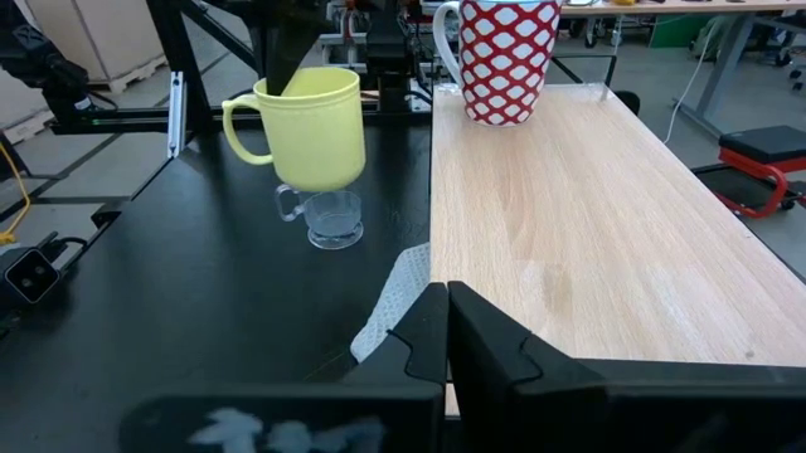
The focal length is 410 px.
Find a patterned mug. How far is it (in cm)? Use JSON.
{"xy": [508, 29], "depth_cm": 31.3}
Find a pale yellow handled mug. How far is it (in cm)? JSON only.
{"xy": [311, 117], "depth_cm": 31.5}
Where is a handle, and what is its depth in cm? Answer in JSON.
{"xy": [247, 100], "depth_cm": 34.4}
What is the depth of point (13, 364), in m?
0.357
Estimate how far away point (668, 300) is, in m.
0.207
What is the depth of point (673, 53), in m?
4.763
